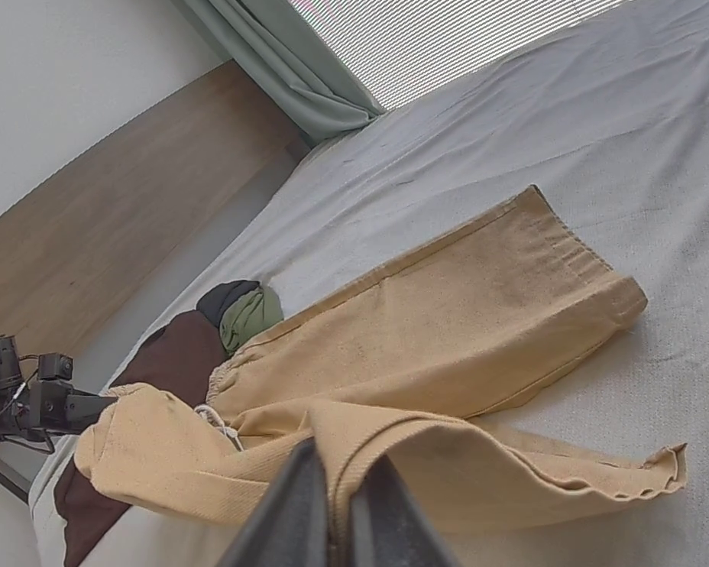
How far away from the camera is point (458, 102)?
0.884m

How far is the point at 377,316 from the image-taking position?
42.9 centimetres

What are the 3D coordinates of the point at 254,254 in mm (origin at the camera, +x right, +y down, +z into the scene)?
(-230, -63, 889)

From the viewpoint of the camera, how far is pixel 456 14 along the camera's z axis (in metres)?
1.017

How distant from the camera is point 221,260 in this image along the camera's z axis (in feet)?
3.374

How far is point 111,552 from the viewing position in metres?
0.392

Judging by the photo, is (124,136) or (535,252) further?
(124,136)

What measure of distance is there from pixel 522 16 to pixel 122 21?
1300mm

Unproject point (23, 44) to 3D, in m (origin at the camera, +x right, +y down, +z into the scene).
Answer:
(-0.993, -0.684, 0.816)

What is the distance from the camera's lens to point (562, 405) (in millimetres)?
240

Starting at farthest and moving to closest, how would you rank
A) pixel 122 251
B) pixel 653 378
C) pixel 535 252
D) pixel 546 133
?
1. pixel 122 251
2. pixel 546 133
3. pixel 535 252
4. pixel 653 378

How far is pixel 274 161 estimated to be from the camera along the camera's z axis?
1.377 m

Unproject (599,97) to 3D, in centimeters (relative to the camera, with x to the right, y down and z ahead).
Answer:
(35.7, -25.6, 47.9)

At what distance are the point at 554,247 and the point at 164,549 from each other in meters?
0.490

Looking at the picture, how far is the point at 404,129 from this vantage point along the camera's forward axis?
0.978 metres

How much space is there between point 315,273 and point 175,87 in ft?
3.249

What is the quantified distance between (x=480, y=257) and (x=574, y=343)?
16.8cm

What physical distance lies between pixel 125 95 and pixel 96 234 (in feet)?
1.553

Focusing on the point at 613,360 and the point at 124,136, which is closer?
the point at 613,360

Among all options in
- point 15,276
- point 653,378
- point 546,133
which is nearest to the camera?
point 653,378

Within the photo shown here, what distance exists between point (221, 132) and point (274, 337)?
99.0 cm

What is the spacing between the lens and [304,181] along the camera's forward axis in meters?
1.156

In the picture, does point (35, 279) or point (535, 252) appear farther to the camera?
point (35, 279)
